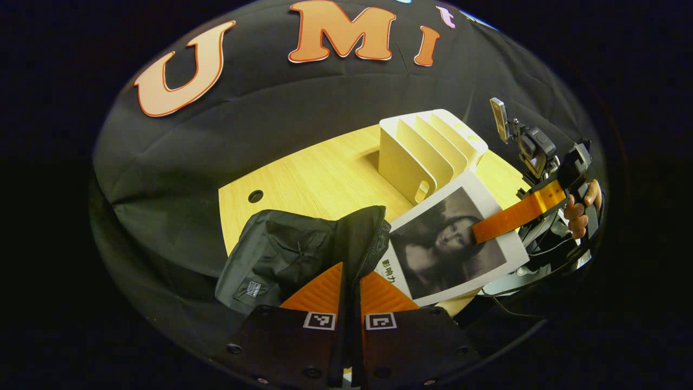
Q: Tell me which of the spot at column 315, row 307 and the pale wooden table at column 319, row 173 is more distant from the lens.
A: the pale wooden table at column 319, row 173
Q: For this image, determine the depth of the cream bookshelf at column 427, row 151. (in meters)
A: 0.405 m
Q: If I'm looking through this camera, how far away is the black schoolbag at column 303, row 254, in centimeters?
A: 32.7 cm
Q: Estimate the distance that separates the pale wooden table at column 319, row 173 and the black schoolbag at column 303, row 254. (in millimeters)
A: 332 mm
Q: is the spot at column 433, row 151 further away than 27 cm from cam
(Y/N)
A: Y
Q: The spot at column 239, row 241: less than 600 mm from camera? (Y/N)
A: Y
